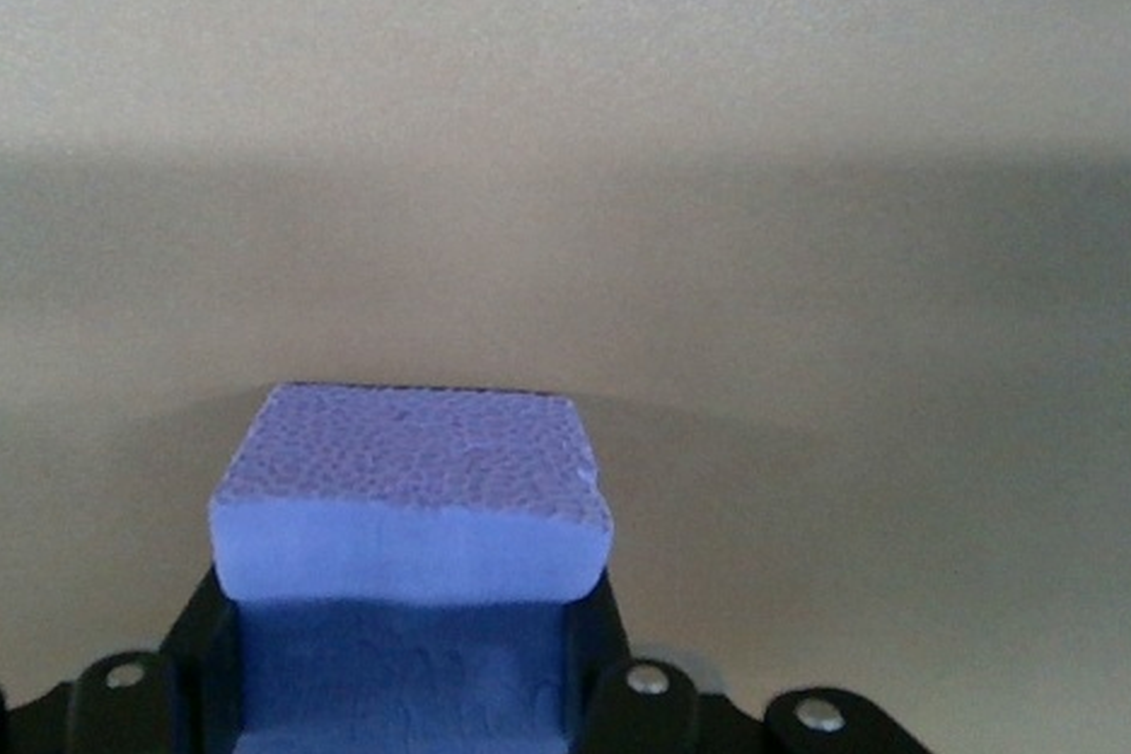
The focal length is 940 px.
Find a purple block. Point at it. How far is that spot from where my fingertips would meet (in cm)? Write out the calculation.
Where the fingertips would meet: pixel (410, 625), depth ~ 16.4 cm
Purple block: pixel (361, 491), depth ~ 13.2 cm
Ahead = object depth - fingertip depth = 13.2 - 16.4 = -3.2 cm
Right of the fingertips ~ -0.5 cm
Down from the fingertips ~ -3.1 cm
Total distance = sqrt(ahead**2 + right**2 + down**2) = sqrt((-3.2)**2 + (-0.5)**2 + (-3.1)**2) = 4.5 cm
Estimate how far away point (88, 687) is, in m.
0.114
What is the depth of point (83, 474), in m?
0.191
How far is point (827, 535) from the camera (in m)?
0.202
